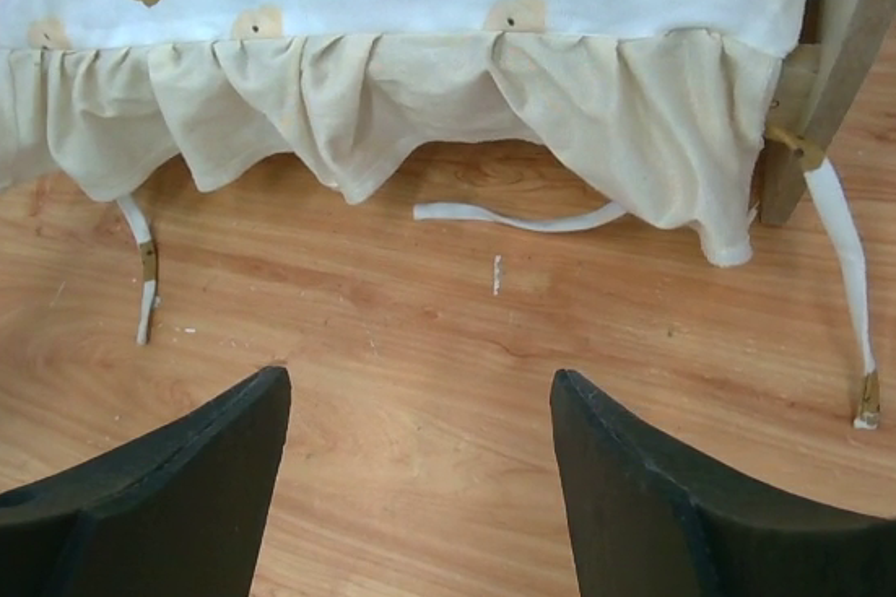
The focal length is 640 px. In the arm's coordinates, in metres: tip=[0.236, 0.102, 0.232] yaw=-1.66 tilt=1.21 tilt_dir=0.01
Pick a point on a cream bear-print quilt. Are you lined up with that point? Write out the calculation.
Cream bear-print quilt: at (343, 43)
Where the gripper would land, going straight down: (539, 464)
Offset right in the image ≈ -0.070 m
Offset up in the image ≈ 0.194 m
Image right, in the arm's axes = (cos(yaw), sin(yaw)) = (cos(-1.66), sin(-1.66)) = (-0.089, -0.996)
Image up, in the arm's axes = (-sin(yaw), cos(yaw)) = (0.996, -0.089)
Move = offset right * image right + offset up * image up = -0.070 * (-0.089, -0.996) + 0.194 * (0.996, -0.089) = (0.199, 0.052) m
Goal = tip + move = (0.236, 0.102) + (0.199, 0.052) = (0.435, 0.154) m
Distance to move = sqrt(0.199^2 + 0.052^2) = 0.206 m
Lined up (within 0.02 m)? 0.206 >= 0.02, so no
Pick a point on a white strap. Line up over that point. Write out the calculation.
White strap: at (441, 210)
Where the gripper would land, going straight down: (539, 464)
Offset right in the image ≈ -0.055 m
Offset up in the image ≈ 0.162 m
Image right, in the arm's axes = (cos(yaw), sin(yaw)) = (cos(-1.66), sin(-1.66)) = (-0.089, -0.996)
Image up, in the arm's axes = (-sin(yaw), cos(yaw)) = (0.996, -0.089)
Move = offset right * image right + offset up * image up = -0.055 * (-0.089, -0.996) + 0.162 * (0.996, -0.089) = (0.166, 0.040) m
Goal = tip + move = (0.236, 0.102) + (0.166, 0.040) = (0.402, 0.142) m
Distance to move = sqrt(0.166^2 + 0.040^2) = 0.171 m
Lined up to begin with (within 0.02 m)? 0.171 >= 0.02, so no
